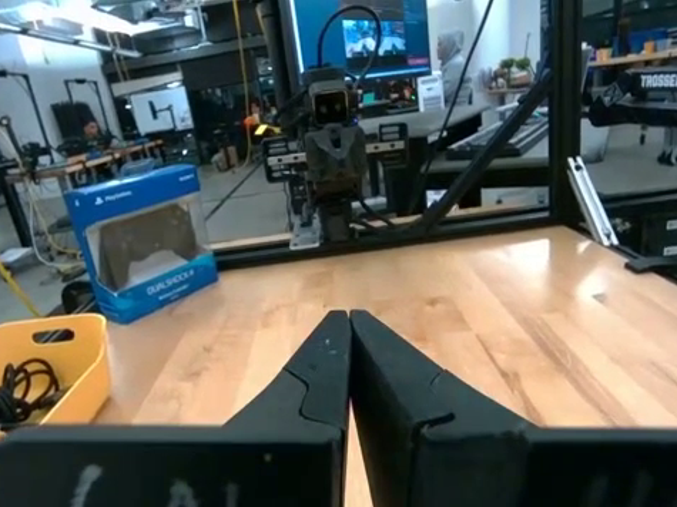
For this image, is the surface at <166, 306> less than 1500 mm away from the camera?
yes
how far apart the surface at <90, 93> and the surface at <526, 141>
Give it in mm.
About 5557 mm.
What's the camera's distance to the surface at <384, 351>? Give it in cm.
The depth is 8.3 cm.
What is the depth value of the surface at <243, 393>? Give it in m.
0.423 m or so.
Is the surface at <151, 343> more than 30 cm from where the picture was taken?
yes
